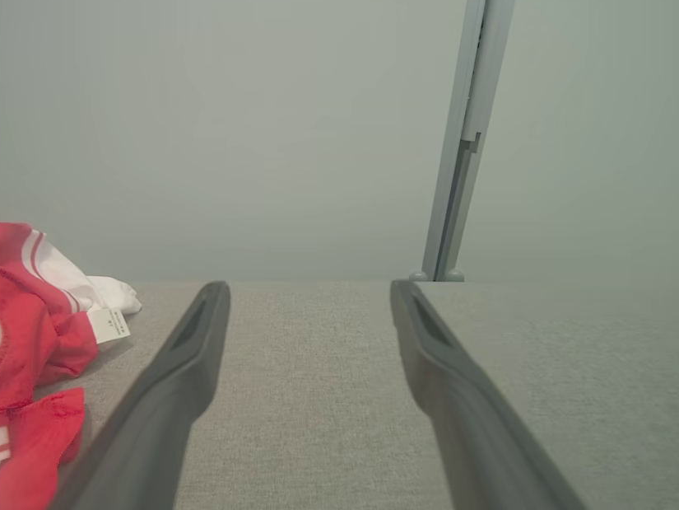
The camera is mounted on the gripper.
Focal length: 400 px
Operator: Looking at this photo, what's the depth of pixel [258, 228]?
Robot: 68.2 cm
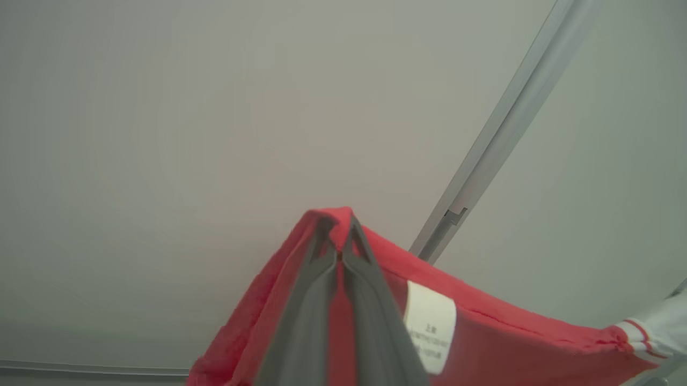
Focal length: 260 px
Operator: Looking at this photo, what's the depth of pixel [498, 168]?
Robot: 39.4 cm
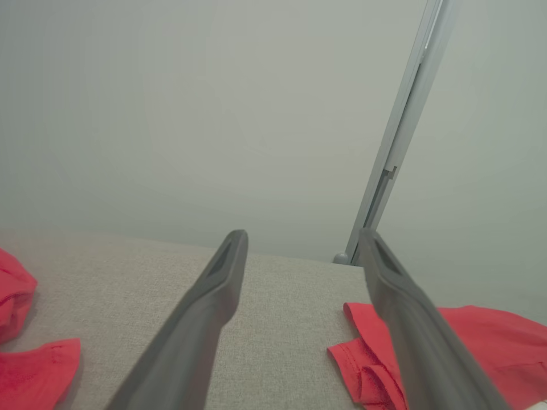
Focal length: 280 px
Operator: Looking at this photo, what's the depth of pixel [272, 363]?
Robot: 23.7 cm
